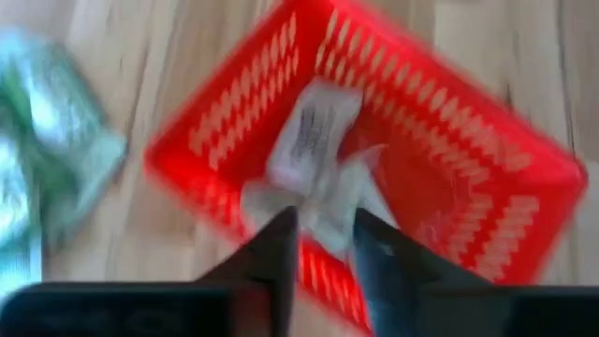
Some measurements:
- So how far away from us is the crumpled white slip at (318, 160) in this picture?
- 17.2 cm
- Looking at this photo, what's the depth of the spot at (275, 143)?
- 17.9 cm
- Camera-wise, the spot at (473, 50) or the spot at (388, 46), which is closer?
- The spot at (388, 46)
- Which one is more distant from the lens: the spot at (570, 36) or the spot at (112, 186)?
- The spot at (570, 36)
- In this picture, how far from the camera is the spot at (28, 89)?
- 16.9 cm
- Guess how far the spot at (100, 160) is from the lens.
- 16.9 cm
